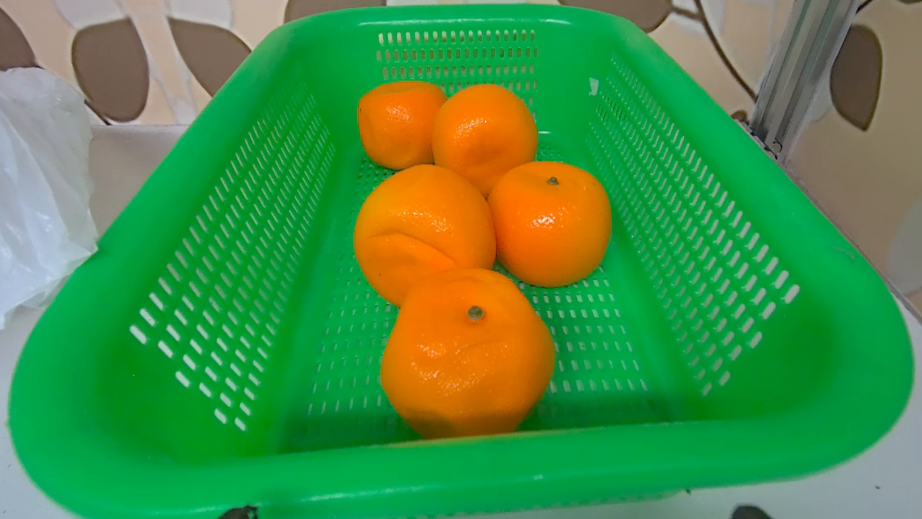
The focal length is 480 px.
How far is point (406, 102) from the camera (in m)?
0.343
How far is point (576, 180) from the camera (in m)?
0.269
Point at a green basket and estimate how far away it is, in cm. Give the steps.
Location: (199, 396)
Edges: (59, 294), (829, 224)
Span in pixels = √((829 − 59)² + (294 − 224)²) = 773 px
Physical span ≈ 27.1 cm
Distance = focal length × physical span ÷ span in pixels = 480 × 27.1 ÷ 773 = 16.8 cm
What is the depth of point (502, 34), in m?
0.363
